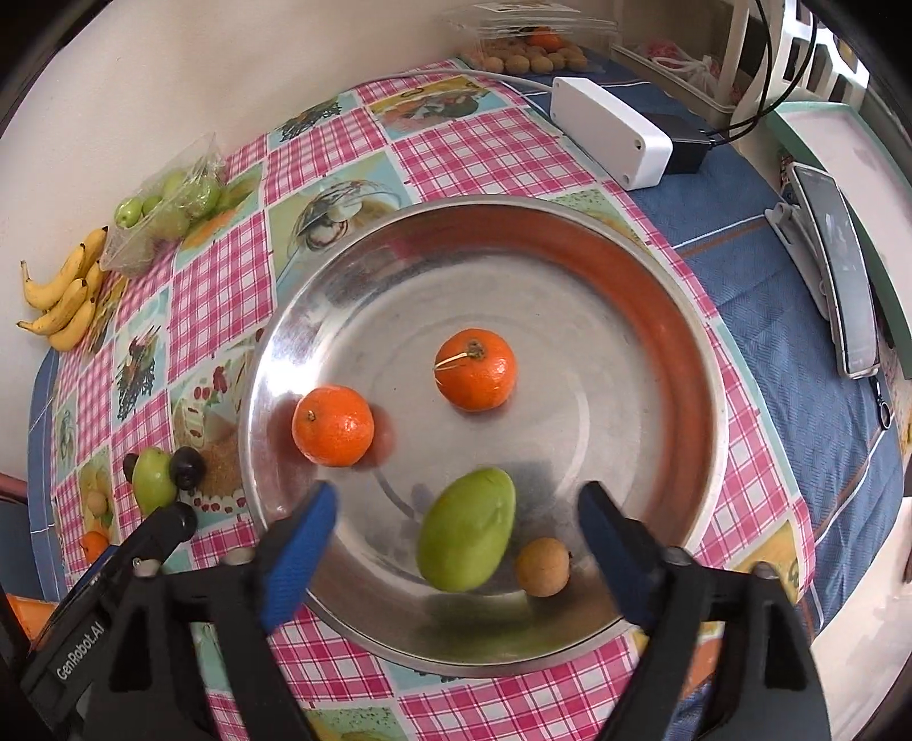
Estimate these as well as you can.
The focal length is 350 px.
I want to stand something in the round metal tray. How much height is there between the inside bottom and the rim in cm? 3.2
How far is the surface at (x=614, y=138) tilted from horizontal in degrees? 83
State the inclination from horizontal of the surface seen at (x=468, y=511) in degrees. 10
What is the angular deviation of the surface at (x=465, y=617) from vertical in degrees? 43
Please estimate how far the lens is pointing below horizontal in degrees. 69
